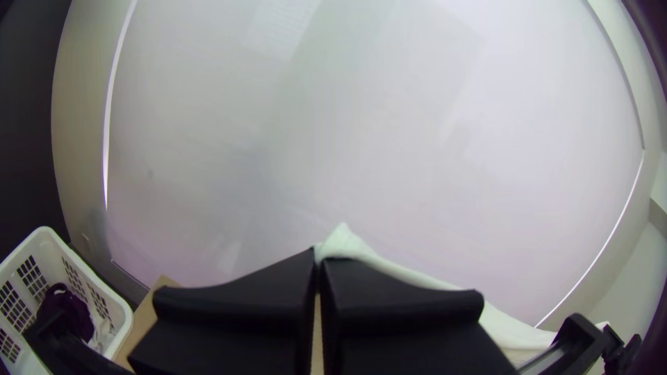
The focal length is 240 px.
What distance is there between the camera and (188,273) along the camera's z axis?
2.069 feet

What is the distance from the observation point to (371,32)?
341mm

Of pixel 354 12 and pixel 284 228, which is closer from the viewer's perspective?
pixel 354 12

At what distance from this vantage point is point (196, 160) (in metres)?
0.476

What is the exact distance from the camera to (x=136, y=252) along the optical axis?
2.108 ft

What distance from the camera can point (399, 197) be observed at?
0.459 metres

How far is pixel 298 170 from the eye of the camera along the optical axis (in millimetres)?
460

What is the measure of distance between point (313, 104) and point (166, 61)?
350 mm

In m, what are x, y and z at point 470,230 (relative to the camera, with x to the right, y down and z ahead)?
(0.355, 0.090, 0.470)

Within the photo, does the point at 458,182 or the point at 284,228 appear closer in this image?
the point at 458,182

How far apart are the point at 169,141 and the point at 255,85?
0.803 feet

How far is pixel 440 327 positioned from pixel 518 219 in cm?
63.0

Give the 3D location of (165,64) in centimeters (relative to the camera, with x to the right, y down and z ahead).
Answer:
(-33.4, -28.0, 39.4)

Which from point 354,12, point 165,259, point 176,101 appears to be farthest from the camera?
point 165,259

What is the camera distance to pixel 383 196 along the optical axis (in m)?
0.461

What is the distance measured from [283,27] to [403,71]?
0.228 m

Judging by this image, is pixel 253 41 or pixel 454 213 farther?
pixel 454 213

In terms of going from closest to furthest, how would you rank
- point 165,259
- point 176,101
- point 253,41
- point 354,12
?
point 354,12 → point 253,41 → point 176,101 → point 165,259

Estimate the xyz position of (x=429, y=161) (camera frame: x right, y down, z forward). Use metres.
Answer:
(0.215, -0.059, 0.422)

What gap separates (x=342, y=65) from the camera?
372mm

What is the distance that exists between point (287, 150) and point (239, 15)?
0.951 feet

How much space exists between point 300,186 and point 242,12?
14.59 inches

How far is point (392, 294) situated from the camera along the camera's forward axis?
5.0cm
